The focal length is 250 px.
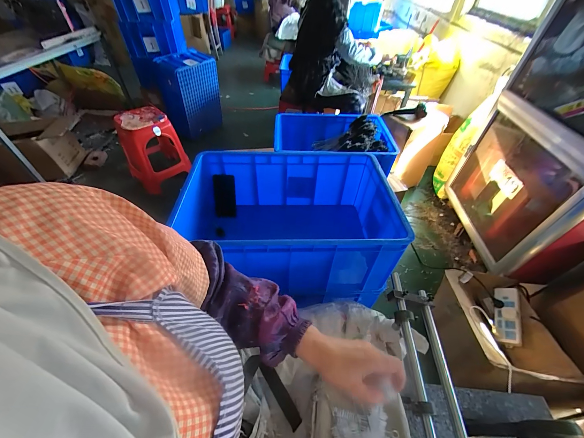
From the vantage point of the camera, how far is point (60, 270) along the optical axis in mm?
164

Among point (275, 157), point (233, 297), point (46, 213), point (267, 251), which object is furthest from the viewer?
point (275, 157)

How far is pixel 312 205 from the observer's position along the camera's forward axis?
41.10 inches

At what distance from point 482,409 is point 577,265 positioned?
98.8 cm

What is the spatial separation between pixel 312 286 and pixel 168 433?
0.580 meters

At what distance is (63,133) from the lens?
5.744ft

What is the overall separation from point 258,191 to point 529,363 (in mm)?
1166

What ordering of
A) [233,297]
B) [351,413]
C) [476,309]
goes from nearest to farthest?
[233,297] < [351,413] < [476,309]

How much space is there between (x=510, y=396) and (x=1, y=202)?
76.9 centimetres

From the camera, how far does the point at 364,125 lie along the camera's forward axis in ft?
4.300

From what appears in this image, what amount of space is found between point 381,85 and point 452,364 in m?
1.657

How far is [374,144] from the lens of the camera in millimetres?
1289

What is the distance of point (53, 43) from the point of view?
5.719 feet

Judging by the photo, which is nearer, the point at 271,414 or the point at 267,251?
the point at 271,414

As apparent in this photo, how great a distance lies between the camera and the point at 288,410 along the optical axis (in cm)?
47.4

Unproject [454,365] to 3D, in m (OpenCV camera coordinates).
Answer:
(0.609, 0.549, 0.931)

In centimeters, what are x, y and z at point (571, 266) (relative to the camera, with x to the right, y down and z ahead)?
(114.6, 19.2, 101.4)

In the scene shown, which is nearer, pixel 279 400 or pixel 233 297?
pixel 233 297

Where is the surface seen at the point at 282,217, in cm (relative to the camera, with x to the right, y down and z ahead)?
(-4.1, -0.9, 105.6)

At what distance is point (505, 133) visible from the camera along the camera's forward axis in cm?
137.4

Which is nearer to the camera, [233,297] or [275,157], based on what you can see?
[233,297]

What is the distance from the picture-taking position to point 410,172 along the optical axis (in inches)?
72.88

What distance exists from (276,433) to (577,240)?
1.186m
